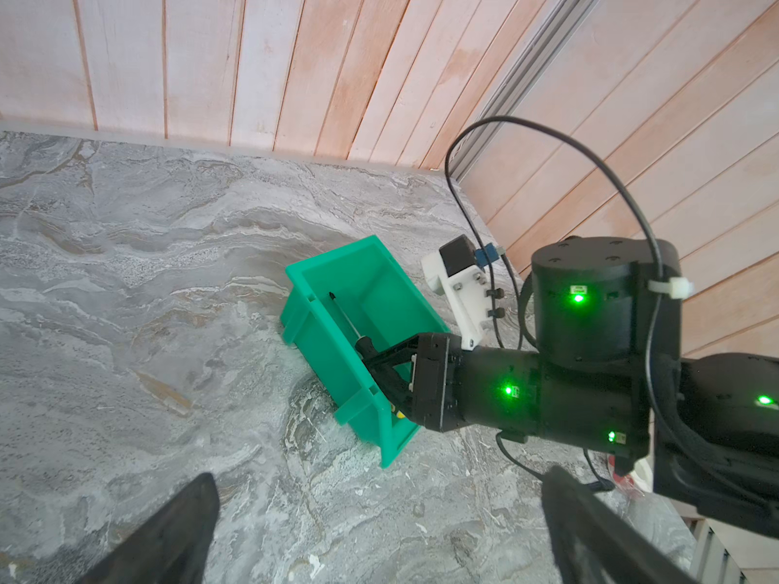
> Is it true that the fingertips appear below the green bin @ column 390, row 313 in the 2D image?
Yes.
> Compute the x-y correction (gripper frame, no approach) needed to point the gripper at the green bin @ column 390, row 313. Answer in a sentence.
It's 1.5 cm right and 9.5 cm down.
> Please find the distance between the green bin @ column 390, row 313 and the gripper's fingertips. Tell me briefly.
Around 28.6 cm to the green bin.
